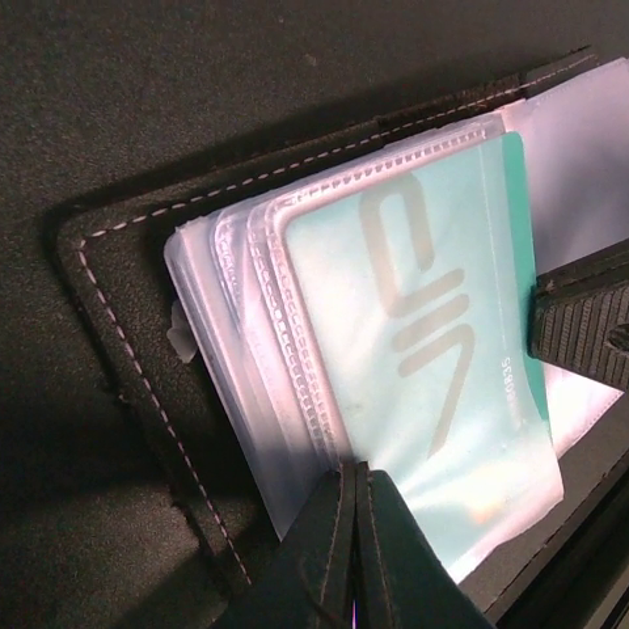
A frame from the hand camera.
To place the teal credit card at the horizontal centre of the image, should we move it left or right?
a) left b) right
a
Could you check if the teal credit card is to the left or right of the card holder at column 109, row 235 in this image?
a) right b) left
a
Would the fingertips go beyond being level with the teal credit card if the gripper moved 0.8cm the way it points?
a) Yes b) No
b
